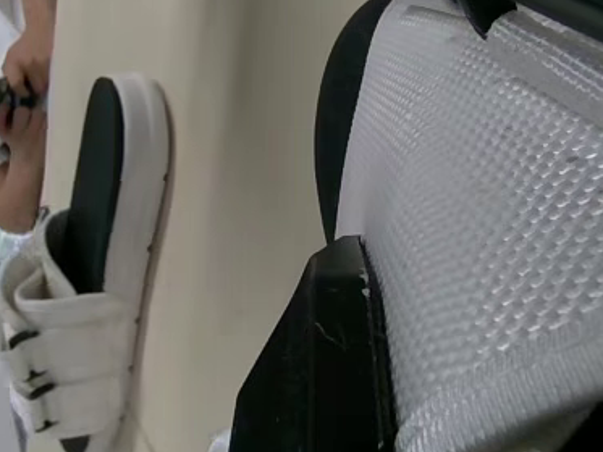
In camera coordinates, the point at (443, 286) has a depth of 6.3 cm.
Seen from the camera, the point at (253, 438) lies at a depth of 6.1 cm.
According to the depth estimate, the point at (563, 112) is 6.2 cm from the camera.
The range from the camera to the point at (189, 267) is 31.2 cm.
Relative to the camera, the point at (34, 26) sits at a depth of 97.7 cm.
